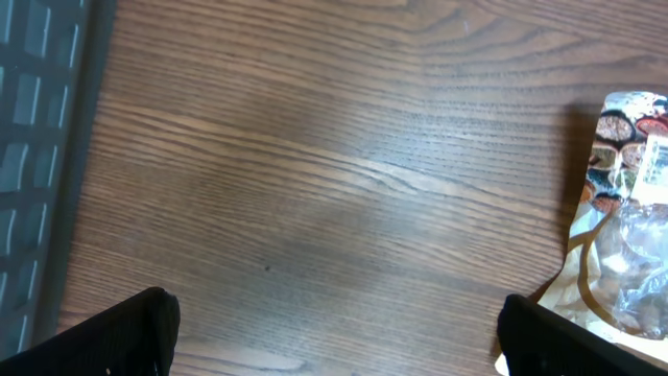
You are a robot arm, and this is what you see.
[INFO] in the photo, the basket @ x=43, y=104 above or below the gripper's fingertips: above
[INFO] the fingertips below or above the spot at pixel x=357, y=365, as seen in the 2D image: above
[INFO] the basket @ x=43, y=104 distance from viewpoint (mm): 208
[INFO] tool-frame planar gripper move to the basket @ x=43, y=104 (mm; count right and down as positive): (-181, -28)
